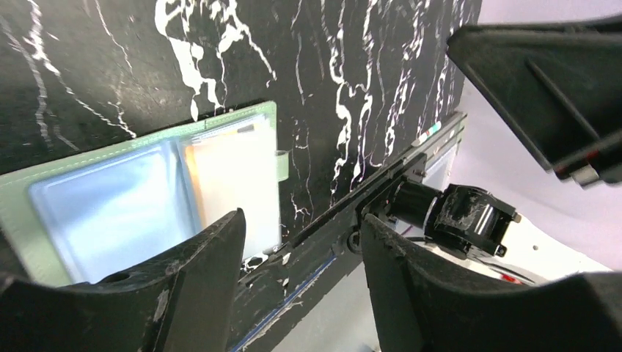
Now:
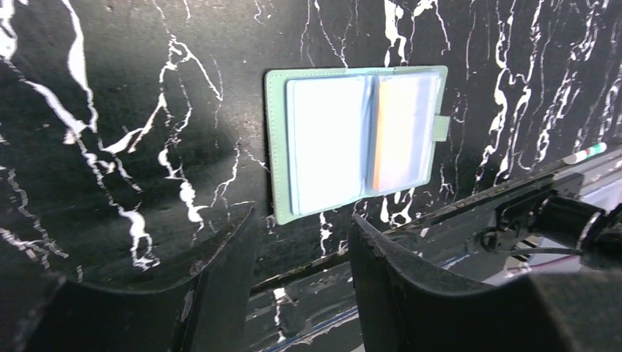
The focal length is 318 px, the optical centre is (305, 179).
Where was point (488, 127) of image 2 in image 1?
[335, 142]
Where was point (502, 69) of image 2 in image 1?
[339, 84]
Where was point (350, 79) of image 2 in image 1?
[139, 156]
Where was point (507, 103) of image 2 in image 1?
[351, 114]
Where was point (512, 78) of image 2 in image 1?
[352, 90]
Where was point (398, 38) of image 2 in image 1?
[204, 82]
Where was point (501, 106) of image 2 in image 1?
[345, 119]
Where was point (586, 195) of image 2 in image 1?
[430, 167]
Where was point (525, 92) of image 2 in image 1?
[367, 100]
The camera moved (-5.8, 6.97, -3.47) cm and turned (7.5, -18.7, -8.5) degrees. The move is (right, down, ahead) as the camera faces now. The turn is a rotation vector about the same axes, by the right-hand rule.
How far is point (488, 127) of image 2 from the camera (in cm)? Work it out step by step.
Same point in image 1: (335, 142)
Lens distortion: small
Without the rotation = (335, 142) rotated by (-7.5, 18.7, 8.5) degrees = (449, 196)
Disparity in y = 196 - 127 = 69 px
Pixels from centre = 196 - 179 = 17 px
Depth = (focal length × move down - pixels from centre × move ahead) / disparity = (318 × 6.97 - 17 × (-3.47)) / 69 = (2216.46 - (-58.99)) / 69 = 2275.45 / 69 = 33.0 cm
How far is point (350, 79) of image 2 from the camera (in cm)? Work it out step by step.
Same point in image 1: (139, 156)
Lens distortion: small
Without the rotation = (139, 156) rotated by (-7.5, 18.7, 8.5) degrees = (257, 184)
Disparity in y = 184 - 79 = 105 px
Pixels from centre = 184 - 179 = 5 px
Depth = (focal length × move down - pixels from centre × move ahead) / disparity = (318 × 6.97 - 5 × (-3.47)) / 105 = (2216.46 - (-17.35)) / 105 = 2233.81 / 105 = 21.3 cm
